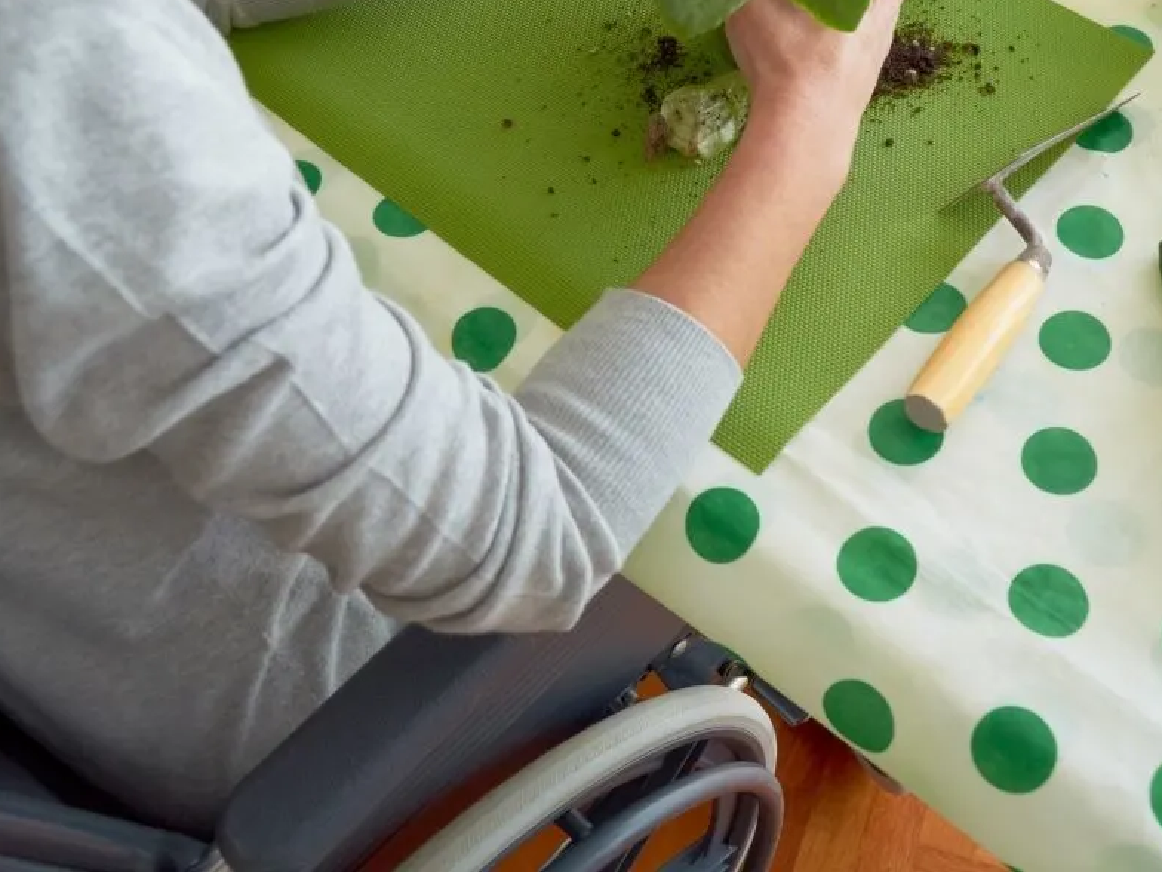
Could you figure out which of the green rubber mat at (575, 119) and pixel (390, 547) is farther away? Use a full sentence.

From the camera's viewpoint, the farther of the green rubber mat at (575, 119) and pixel (390, 547) is the green rubber mat at (575, 119).

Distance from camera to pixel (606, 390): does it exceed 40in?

No

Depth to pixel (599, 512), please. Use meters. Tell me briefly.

The z-distance from the camera to pixel (599, 512) is 0.804m.

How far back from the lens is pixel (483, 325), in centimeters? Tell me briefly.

The distance from the camera to pixel (483, 325) is 91.3cm.

